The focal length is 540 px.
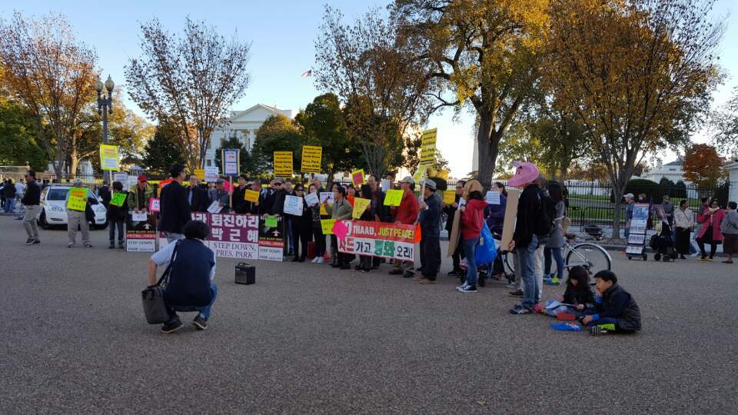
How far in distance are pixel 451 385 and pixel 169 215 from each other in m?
5.69

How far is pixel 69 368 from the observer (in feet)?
15.6

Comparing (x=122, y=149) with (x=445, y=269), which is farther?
(x=122, y=149)

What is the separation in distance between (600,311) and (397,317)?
8.07 ft

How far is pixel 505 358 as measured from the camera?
5.26 m

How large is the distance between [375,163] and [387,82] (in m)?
3.95

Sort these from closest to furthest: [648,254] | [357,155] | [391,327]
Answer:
1. [391,327]
2. [648,254]
3. [357,155]

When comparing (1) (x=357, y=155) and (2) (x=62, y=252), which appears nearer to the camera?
(2) (x=62, y=252)

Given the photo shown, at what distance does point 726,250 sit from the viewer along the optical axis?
14.5 meters

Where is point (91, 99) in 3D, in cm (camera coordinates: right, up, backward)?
(-1576, 614, -3092)

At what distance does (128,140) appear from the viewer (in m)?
60.3

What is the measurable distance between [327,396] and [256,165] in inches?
2580

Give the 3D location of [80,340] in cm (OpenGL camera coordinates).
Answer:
(-297, -137, -559)

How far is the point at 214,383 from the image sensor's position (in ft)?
14.6

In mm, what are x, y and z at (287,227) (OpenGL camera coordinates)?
(-1888, -470, -12539)

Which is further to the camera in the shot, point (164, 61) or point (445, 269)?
point (164, 61)

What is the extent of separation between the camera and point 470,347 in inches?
220

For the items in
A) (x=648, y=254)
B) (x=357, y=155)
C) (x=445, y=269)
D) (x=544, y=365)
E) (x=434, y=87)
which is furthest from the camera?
(x=357, y=155)

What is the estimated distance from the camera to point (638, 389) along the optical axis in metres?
4.49

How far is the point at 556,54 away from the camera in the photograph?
19922 millimetres

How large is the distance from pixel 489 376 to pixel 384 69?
63.8 feet

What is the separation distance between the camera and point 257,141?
7094cm

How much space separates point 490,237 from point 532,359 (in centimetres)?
387
